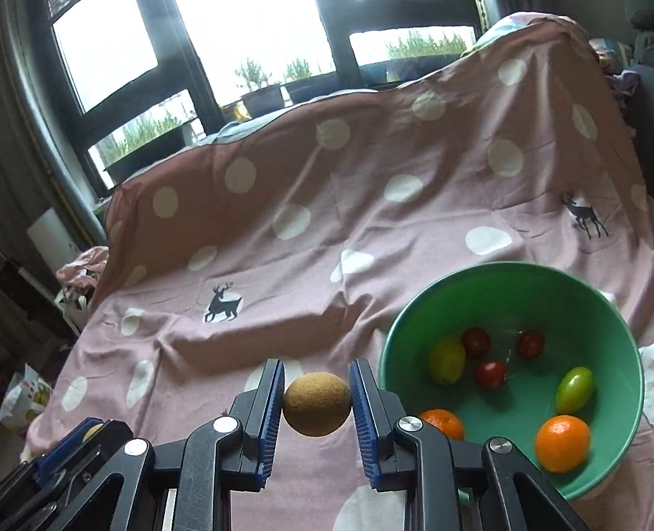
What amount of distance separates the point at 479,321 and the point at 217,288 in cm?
37.8

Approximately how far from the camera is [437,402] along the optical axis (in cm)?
22.6

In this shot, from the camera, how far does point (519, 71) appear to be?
0.397 meters

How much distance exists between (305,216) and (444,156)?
27.1 centimetres

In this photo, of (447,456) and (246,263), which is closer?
(447,456)

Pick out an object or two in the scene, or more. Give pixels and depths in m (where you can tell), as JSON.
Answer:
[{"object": "yellow lemon", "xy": [447, 359], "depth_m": 0.229}, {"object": "green bowl", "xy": [614, 326]}, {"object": "green fruit", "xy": [575, 389]}]

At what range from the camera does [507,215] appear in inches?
15.89

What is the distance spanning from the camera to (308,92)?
3.677 ft

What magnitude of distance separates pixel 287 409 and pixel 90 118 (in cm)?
148.3

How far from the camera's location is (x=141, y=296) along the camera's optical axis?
0.514 meters

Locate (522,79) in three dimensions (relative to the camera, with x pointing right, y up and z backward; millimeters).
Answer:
(357, 349, -394)

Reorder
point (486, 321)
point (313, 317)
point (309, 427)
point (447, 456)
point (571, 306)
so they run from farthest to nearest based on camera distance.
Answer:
point (313, 317)
point (486, 321)
point (571, 306)
point (309, 427)
point (447, 456)

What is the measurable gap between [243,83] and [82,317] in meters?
1.060

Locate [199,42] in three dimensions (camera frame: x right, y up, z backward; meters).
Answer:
(-0.493, 0.908, -0.891)

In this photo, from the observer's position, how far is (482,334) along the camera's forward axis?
24.7cm

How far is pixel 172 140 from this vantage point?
1.115 metres

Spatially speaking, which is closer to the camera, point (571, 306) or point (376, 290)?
point (571, 306)

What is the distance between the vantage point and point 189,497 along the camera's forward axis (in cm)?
4.5
